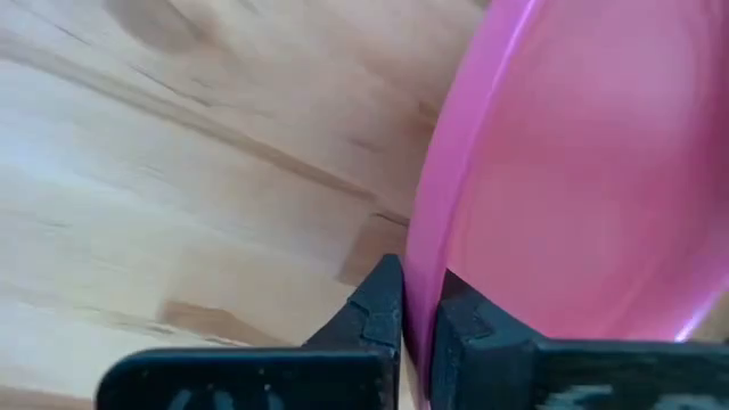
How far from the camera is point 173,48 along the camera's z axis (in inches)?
4.99

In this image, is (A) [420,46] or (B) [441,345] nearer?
(B) [441,345]

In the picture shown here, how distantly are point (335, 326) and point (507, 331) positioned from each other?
0.03 meters

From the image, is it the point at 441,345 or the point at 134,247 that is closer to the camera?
the point at 441,345

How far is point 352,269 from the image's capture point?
0.567 ft

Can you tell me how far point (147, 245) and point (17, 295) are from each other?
0.161ft

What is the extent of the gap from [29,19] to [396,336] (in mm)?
147

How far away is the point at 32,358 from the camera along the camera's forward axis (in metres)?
0.15

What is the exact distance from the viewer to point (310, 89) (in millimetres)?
143

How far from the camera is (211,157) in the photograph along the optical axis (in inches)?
5.55

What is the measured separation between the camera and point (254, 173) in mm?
147

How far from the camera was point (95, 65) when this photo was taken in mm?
122

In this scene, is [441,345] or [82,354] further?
[82,354]

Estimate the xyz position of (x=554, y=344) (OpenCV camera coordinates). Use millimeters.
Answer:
(19, 15, 39)

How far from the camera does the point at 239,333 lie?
0.551ft

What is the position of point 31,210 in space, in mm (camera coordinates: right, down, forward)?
(-122, 2, 131)

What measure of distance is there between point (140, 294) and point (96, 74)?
85mm
